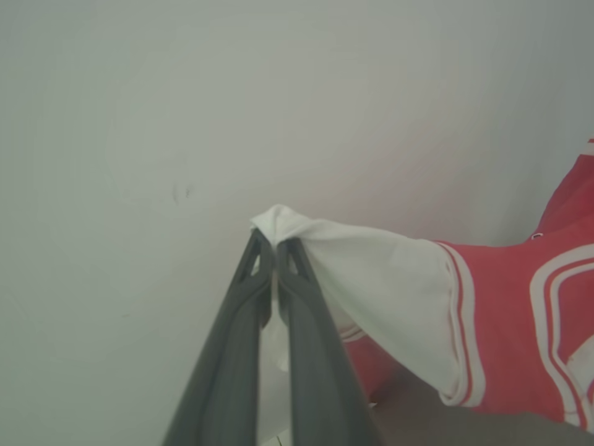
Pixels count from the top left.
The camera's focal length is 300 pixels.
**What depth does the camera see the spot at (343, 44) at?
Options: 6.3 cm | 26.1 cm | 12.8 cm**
26.1 cm

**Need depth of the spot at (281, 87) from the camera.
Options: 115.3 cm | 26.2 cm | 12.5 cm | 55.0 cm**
26.2 cm

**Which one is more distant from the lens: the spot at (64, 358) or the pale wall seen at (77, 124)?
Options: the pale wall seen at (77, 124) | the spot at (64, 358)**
the spot at (64, 358)

